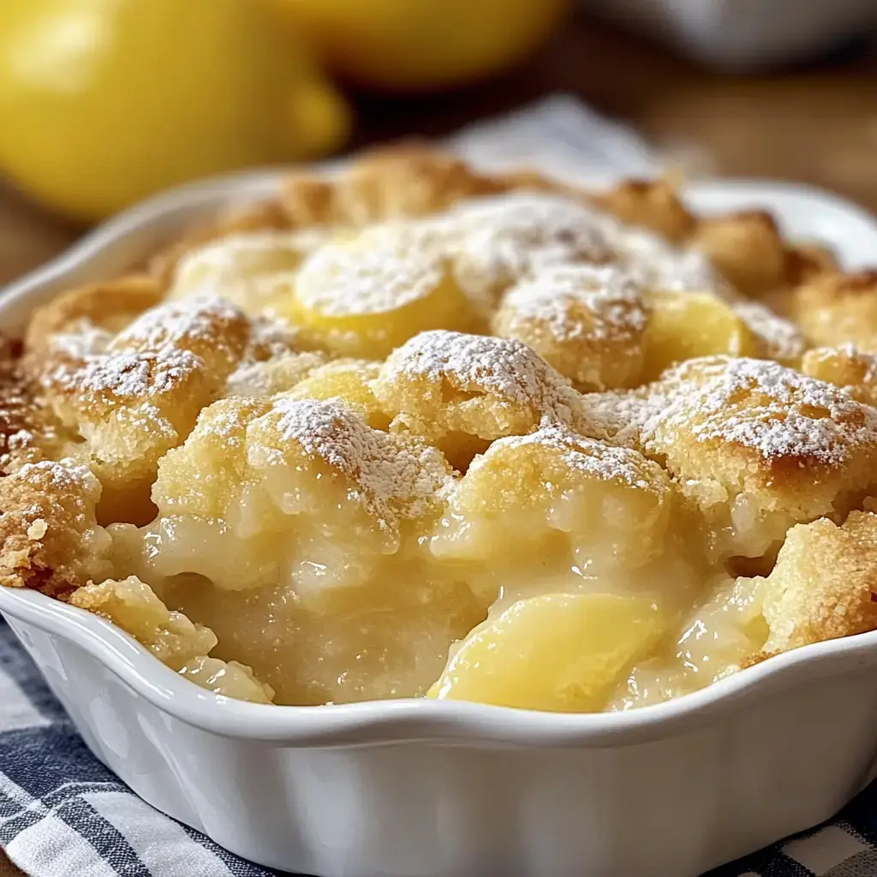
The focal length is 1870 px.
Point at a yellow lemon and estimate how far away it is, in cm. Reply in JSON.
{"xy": [552, 652], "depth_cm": 35.7}
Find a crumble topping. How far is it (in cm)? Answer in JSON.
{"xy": [483, 370], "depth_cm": 39.0}
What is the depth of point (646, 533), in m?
0.371
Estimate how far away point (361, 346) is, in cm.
42.3
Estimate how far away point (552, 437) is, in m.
0.381
